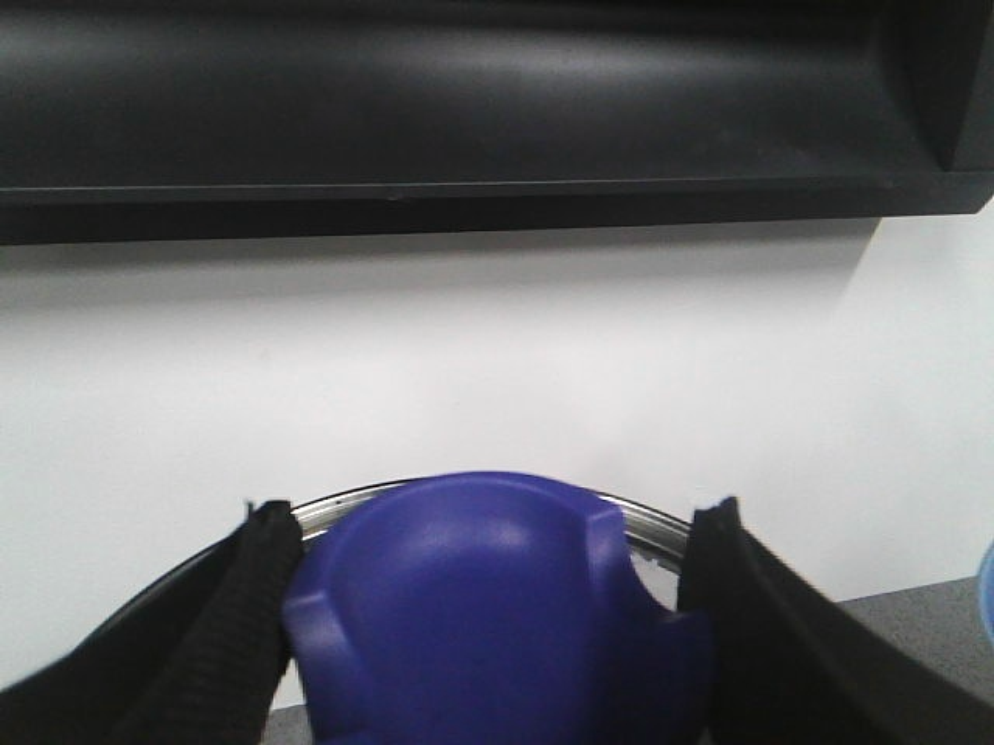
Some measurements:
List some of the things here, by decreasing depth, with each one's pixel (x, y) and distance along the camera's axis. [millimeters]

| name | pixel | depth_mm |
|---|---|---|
| black shelf | [134, 118] | 298 |
| silver metal bowl | [659, 537] | 171 |
| blue plastic object | [476, 609] | 114 |

